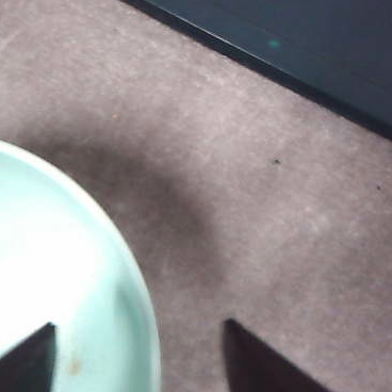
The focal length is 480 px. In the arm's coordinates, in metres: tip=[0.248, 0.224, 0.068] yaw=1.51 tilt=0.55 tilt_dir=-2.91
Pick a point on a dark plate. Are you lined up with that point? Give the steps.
Dark plate: pixel (322, 31)
Going straight down, the gripper lands at: (142, 335)
Offset right in the image ≈ 0.056 m
Offset up in the image ≈ 0.102 m
Image right, in the arm's axes = (cos(yaw), sin(yaw)) = (cos(1.51), sin(1.51)) = (0.061, 0.998)
Image up, in the arm's axes = (-sin(yaw), cos(yaw)) = (-0.998, 0.061)
Move = offset right × image right + offset up × image up = 0.056 × (0.061, 0.998) + 0.102 × (-0.998, 0.061) = (-0.098, 0.062) m
Goal = tip + move = (0.248, 0.224) + (-0.098, 0.062) = (0.150, 0.286) m
Distance to move = √((-0.098)² + 0.062²) = 0.116 m
Lined up (within 0.02 m)? 0.116 ≥ 0.02, so no
